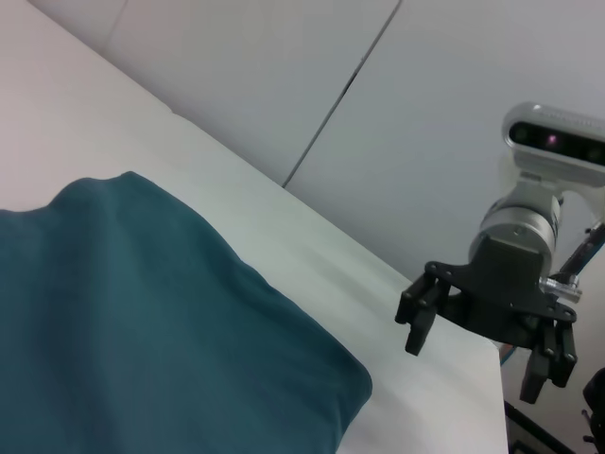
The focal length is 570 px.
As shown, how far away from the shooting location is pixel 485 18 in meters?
0.803

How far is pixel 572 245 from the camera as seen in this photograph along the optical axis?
2.752 feet

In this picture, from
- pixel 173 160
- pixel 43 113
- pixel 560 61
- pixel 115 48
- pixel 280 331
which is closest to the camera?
pixel 280 331

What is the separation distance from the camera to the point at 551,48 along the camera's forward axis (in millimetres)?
788

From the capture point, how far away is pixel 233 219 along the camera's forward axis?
24.20 inches

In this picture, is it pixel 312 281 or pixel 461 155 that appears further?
pixel 461 155

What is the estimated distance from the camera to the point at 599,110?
792mm

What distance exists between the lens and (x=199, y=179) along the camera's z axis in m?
0.675

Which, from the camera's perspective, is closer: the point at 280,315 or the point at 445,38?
the point at 280,315

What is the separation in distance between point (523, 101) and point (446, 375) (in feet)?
1.410

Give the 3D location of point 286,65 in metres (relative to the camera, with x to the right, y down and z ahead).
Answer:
(-0.015, -0.253, 0.884)

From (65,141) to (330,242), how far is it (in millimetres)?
359

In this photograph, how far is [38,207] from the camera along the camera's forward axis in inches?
15.84

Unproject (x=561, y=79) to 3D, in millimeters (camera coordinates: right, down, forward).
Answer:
(361, -205, 791)

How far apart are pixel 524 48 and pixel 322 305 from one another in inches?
19.48

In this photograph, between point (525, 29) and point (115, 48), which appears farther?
point (115, 48)

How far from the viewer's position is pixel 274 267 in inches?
22.27

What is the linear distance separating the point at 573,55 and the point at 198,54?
1.790ft

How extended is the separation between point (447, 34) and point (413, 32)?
4.7 centimetres

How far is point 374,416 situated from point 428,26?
0.600 m

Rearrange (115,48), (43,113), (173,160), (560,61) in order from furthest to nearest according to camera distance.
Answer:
(115,48) → (560,61) → (173,160) → (43,113)

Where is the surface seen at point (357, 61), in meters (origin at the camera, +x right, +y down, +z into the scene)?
(0.091, -0.251, 0.855)

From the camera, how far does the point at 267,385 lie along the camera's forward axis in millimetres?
356
